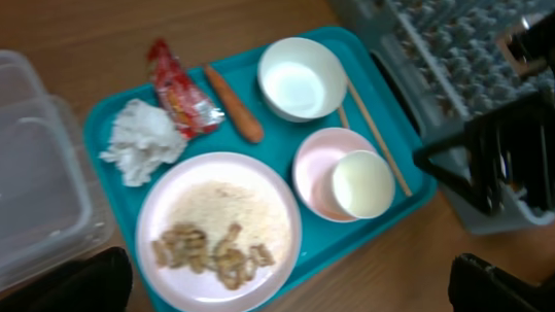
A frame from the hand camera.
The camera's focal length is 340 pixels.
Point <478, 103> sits 0.54 m from the camera.
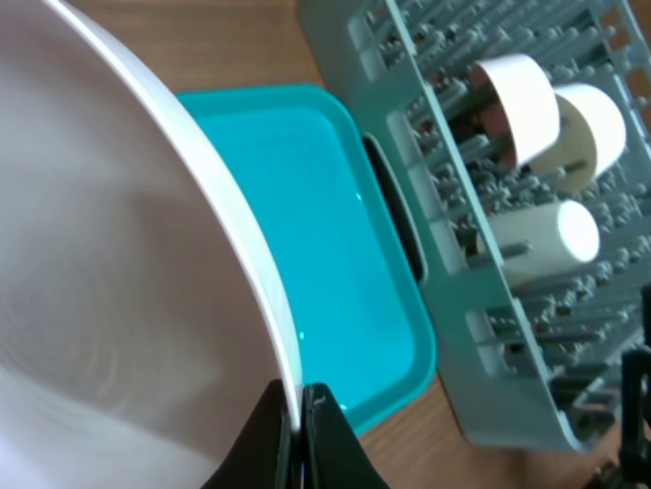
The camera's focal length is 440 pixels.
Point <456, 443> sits 0.43 m from the camera.
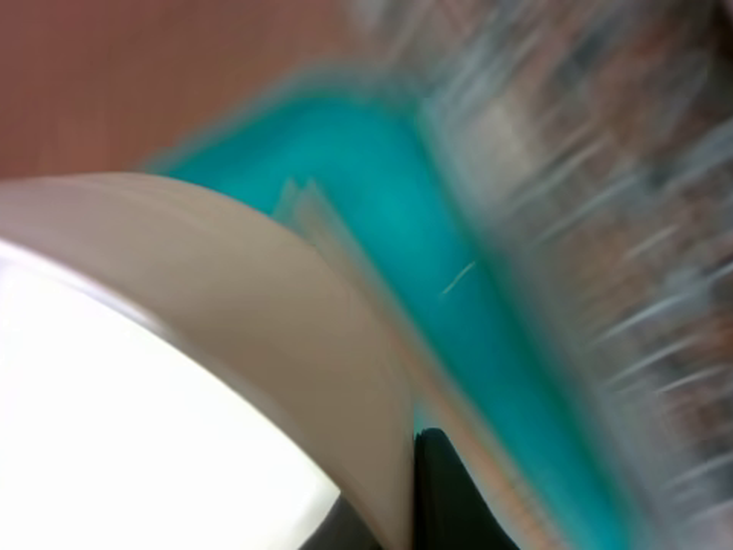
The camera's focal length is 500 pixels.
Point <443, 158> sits 0.23 m from the camera.
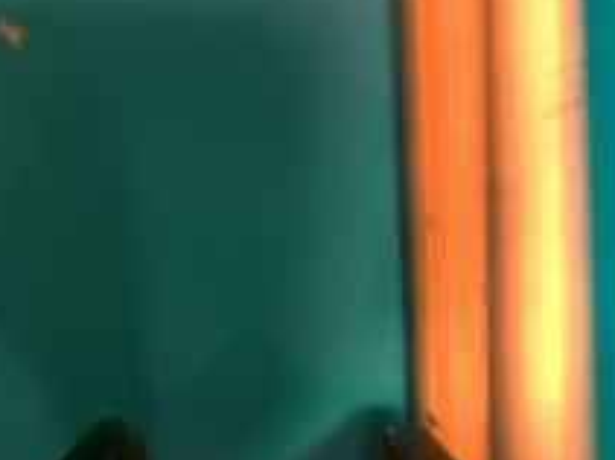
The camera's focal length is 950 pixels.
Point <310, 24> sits 0.09 m from the camera.
